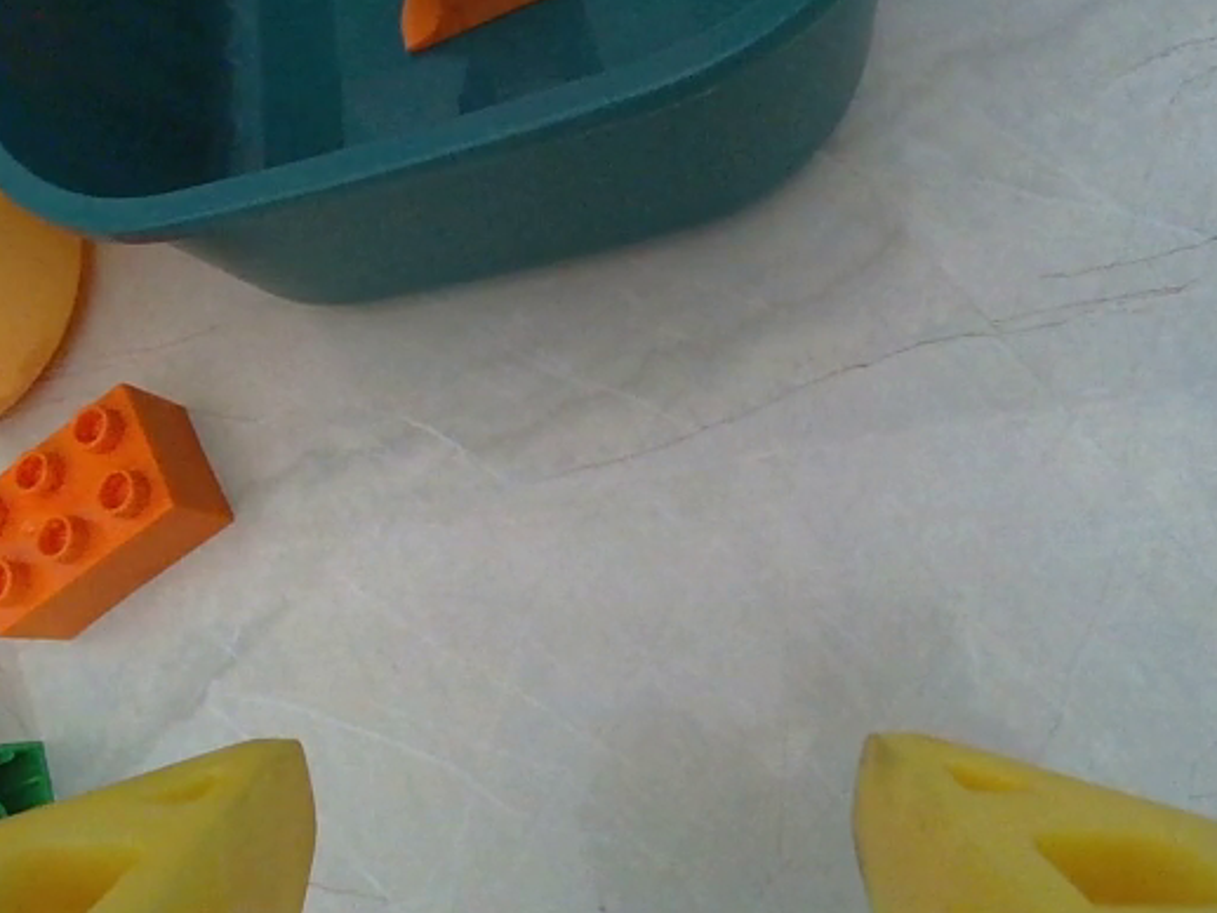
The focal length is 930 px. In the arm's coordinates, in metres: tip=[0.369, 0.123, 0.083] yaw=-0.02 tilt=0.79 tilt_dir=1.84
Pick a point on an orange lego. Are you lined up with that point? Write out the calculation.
Orange lego: at (88, 509)
Where the gripper would land if lowered straight down: (693, 754)
Offset right in the image ≈ -0.116 m
Offset up in the image ≈ 0.047 m
Image right, in the arm's axes = (cos(yaw), sin(yaw)) = (cos(-0.02), sin(-0.02)) = (1.000, -0.020)
Image up, in the arm's axes = (-sin(yaw), cos(yaw)) = (0.020, 1.000)
Move = offset right × image right + offset up × image up = -0.116 × (1.000, -0.020) + 0.047 × (0.020, 1.000) = (-0.115, 0.049) m
New position = tip + move = (0.369, 0.123) + (-0.115, 0.049) = (0.254, 0.172) m
Distance to move = √((-0.115)² + 0.049²) = 0.125 m
Lined up (within 0.02 m)? 0.125 ≥ 0.02, so no
